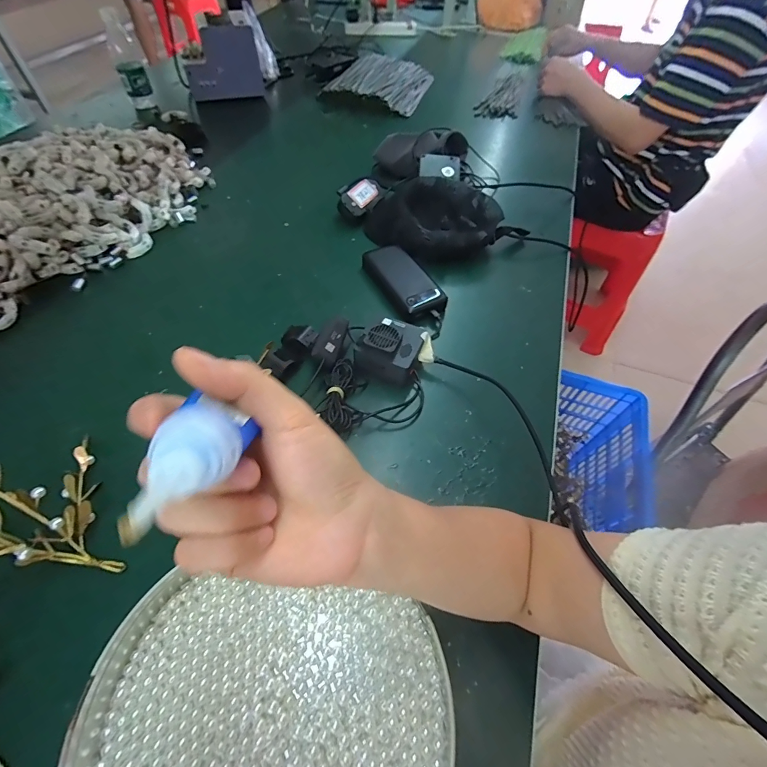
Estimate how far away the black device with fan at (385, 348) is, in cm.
49.9
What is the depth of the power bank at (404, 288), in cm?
59.6
